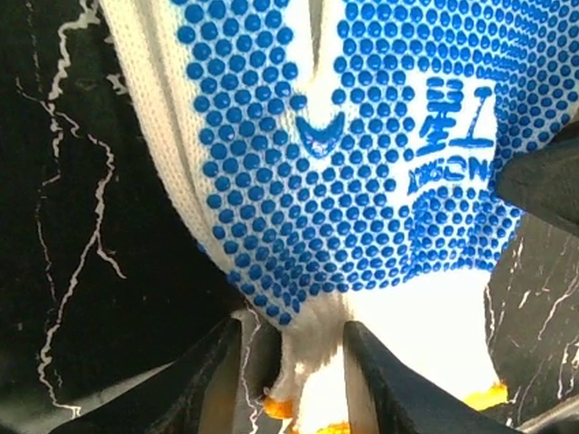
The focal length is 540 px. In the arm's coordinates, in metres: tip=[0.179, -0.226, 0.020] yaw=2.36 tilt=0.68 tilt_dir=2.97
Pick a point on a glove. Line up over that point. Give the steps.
Glove: pixel (336, 88)
Where the gripper would land: (291, 331)
Offset right in the picture ≈ 0.007 m
Offset up in the picture ≈ 0.066 m
Picture right, in the arm's axes = (cos(yaw), sin(yaw)) = (cos(2.36), sin(2.36)) = (-0.710, 0.704)
Picture up, in the arm's axes = (-sin(yaw), cos(yaw)) = (-0.704, -0.710)
Move = offset right × picture right + offset up × picture up = 0.007 × (-0.710, 0.704) + 0.066 × (-0.704, -0.710) = (-0.051, -0.042) m
New position = tip + move = (0.179, -0.226) + (-0.051, -0.042) = (0.128, -0.268) m
Distance to move = √((-0.051)² + (-0.042)²) = 0.066 m
Lined up before the move (within 0.02 m)? 0.066 ≥ 0.02, so no
